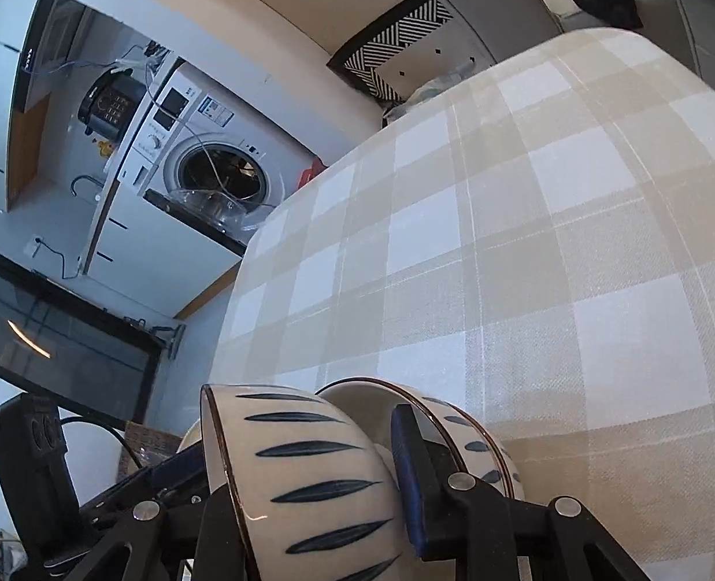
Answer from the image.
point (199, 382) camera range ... 1705 mm
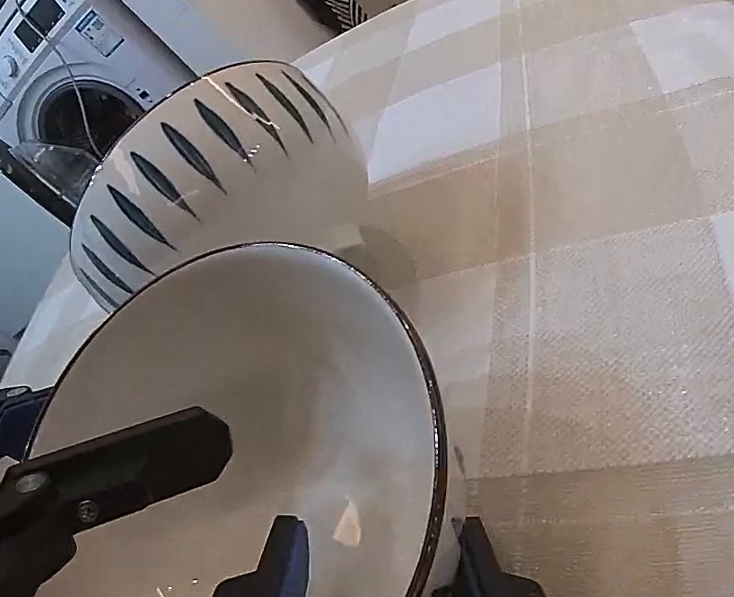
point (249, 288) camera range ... 142 mm
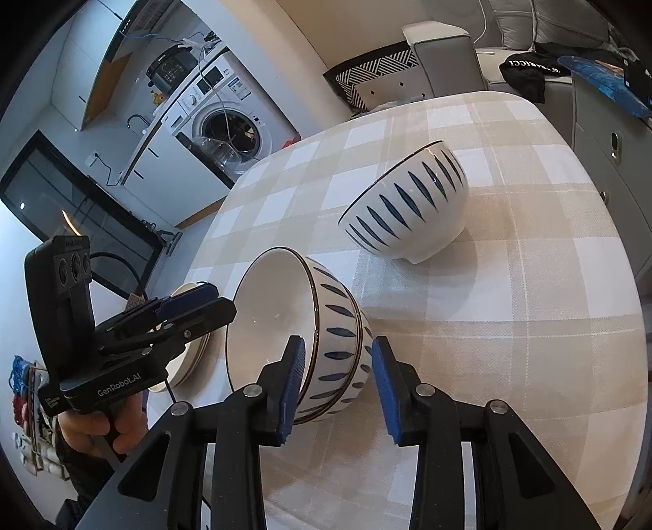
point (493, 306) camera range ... 171 mm
